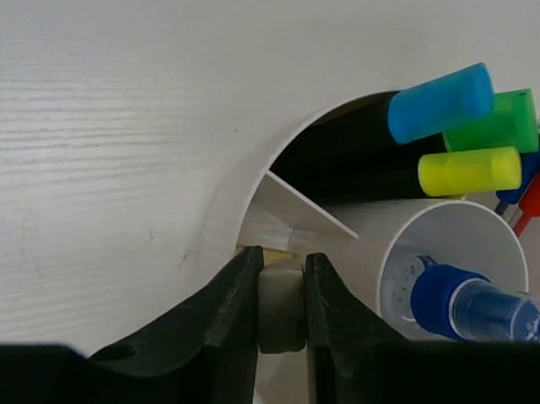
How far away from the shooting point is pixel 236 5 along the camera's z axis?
26.5 cm

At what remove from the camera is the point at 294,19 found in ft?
0.900

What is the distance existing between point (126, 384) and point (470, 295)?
12.3 centimetres

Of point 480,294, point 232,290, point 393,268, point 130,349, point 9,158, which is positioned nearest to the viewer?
point 130,349

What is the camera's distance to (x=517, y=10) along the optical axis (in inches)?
12.52

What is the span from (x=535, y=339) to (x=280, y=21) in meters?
0.207

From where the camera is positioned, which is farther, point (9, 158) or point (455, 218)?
point (9, 158)

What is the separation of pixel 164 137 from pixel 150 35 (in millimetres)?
51

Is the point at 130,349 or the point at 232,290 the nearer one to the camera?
the point at 130,349

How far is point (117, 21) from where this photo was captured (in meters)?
0.248

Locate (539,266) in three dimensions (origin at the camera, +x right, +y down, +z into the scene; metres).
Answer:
(0.117, 0.028, 0.209)

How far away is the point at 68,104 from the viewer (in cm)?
24.2

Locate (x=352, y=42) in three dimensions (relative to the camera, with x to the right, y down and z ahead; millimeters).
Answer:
(47, -91, 284)

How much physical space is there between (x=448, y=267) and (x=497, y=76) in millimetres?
206

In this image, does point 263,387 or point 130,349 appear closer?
point 130,349

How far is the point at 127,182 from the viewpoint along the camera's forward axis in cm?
25.0

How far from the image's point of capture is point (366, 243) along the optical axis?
0.168 meters

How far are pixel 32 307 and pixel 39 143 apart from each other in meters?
0.076

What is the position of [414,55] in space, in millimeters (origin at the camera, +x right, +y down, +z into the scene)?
(87, -88, 296)

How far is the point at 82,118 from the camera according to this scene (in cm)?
24.4

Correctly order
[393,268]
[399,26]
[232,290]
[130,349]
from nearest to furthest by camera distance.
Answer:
[130,349]
[232,290]
[393,268]
[399,26]

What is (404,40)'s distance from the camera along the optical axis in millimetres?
294

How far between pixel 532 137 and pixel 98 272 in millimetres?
199
